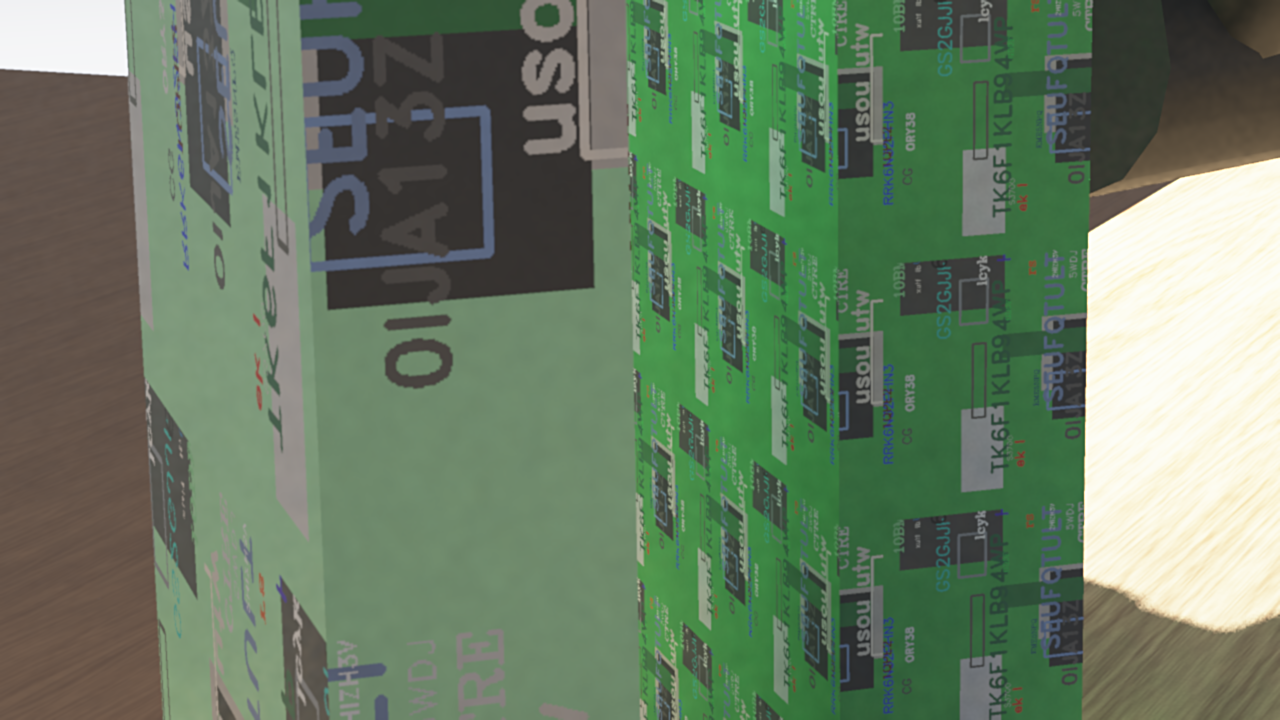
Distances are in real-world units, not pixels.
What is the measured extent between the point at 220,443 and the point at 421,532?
0.318 ft

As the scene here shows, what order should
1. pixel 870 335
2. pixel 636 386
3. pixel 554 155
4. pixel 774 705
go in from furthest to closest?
pixel 636 386 > pixel 774 705 > pixel 870 335 > pixel 554 155

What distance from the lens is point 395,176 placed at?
515mm

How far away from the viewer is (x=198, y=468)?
2.113 feet

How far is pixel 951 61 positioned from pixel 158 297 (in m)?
0.17

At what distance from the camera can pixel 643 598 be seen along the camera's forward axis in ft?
2.60

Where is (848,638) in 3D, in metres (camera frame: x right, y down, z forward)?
(0.042, 0.056, 0.658)

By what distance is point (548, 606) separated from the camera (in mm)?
539

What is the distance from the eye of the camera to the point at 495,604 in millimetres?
536

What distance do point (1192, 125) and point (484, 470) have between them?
0.39m

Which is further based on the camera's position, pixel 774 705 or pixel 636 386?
pixel 636 386

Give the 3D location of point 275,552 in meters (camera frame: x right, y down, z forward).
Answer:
(-0.063, 0.033, 0.567)

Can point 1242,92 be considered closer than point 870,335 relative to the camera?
No

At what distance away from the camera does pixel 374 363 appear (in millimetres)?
521

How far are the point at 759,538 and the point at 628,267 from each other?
182mm

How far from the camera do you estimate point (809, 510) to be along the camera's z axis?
66.8 cm

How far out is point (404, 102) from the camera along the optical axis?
0.51 metres

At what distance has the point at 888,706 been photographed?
664 millimetres

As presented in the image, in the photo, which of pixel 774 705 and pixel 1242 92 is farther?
pixel 1242 92

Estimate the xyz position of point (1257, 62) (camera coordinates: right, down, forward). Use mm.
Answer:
(167, -80, 882)

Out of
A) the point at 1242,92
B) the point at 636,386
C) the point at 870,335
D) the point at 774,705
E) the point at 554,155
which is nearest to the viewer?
the point at 554,155

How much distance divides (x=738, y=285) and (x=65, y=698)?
221.0 centimetres

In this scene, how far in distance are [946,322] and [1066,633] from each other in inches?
2.87
